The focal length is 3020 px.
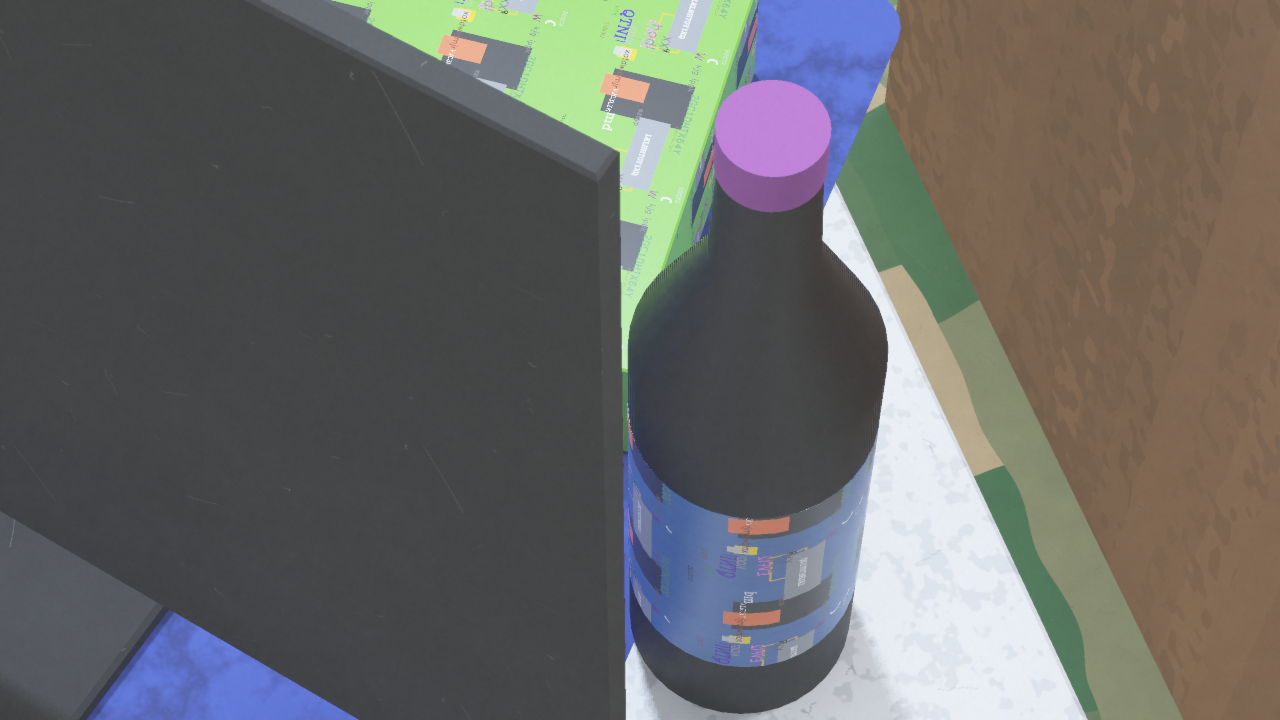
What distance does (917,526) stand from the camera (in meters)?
1.059

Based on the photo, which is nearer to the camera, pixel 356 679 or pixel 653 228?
pixel 356 679

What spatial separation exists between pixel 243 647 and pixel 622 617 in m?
0.211

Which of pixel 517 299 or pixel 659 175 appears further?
pixel 659 175

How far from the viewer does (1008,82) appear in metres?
1.625

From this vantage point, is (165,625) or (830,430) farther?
(165,625)

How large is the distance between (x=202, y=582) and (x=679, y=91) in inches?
11.00

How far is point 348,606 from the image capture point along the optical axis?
33.18 inches

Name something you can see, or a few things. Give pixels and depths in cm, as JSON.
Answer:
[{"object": "bottle", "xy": [752, 425], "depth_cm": 85.3}]

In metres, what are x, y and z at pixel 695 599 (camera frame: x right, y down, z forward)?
(0.017, 0.075, 0.952)

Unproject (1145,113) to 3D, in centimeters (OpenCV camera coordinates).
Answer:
(24.1, -11.7, 144.1)

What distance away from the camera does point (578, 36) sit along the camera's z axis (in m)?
1.087

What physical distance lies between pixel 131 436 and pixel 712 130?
31.3cm

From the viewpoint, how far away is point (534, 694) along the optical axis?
815 mm

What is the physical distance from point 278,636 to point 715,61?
0.295 m

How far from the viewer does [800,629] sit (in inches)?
38.31

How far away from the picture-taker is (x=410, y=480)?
0.741 metres

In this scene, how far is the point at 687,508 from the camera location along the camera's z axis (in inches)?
35.44
